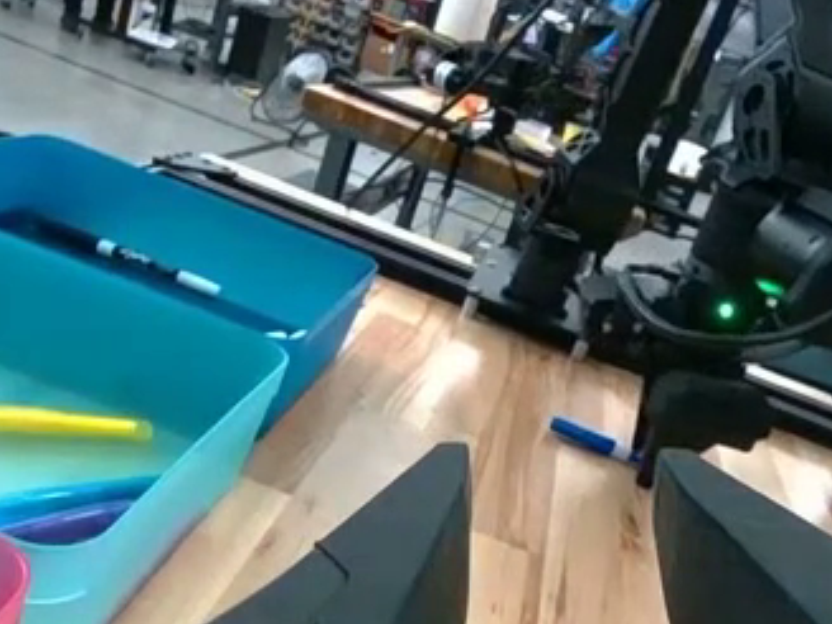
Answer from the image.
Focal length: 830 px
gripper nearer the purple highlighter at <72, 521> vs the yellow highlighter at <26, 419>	the purple highlighter
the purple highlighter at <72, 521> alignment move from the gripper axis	18.2 cm left / 12.0 cm down
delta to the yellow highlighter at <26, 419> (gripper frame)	22.7 cm left / 10.1 cm down / 23.9 cm forward
